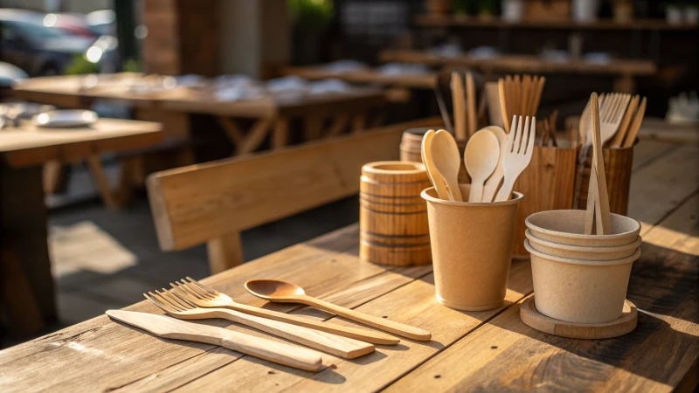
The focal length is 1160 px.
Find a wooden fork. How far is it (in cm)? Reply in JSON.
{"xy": [226, 301], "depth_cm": 78.1}
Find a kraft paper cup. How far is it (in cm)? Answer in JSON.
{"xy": [471, 250], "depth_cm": 77.3}
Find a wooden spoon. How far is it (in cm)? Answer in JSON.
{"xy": [301, 297], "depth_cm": 79.2}
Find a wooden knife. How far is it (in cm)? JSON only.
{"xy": [222, 338], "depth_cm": 72.2}
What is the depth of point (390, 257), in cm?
89.3
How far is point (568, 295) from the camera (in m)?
0.75
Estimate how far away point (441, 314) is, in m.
0.78
